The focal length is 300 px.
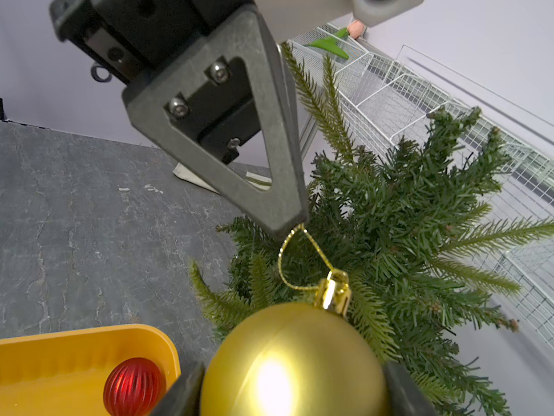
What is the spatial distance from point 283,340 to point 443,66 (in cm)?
63.6

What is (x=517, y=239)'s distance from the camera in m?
0.237

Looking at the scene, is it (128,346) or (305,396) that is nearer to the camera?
(305,396)

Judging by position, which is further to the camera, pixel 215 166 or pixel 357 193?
pixel 357 193

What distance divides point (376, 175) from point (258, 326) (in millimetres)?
218

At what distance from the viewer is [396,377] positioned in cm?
7.5

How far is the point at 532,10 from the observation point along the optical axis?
1.399ft

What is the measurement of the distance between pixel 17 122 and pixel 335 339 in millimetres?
859

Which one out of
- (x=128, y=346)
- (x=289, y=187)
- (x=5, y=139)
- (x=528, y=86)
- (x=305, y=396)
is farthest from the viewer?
(x=5, y=139)

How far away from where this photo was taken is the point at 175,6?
10.2cm

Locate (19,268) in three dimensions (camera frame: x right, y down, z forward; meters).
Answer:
(-0.348, 0.077, 0.419)

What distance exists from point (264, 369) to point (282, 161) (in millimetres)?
59

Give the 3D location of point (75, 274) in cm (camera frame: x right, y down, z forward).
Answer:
(-28.9, 8.9, 44.1)

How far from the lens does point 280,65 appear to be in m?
0.111

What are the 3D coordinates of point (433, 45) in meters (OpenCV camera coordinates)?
(0.308, -0.296, 0.578)

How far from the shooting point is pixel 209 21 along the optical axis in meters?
0.105

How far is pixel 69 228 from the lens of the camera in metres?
0.493

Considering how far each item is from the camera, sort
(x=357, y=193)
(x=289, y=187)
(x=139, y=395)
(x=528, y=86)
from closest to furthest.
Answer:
(x=289, y=187) < (x=357, y=193) < (x=139, y=395) < (x=528, y=86)

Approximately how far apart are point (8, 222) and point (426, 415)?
1.925 feet

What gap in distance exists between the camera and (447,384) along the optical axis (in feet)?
0.710

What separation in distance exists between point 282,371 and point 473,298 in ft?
0.642

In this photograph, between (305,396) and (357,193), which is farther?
(357,193)

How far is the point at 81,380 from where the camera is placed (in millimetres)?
350
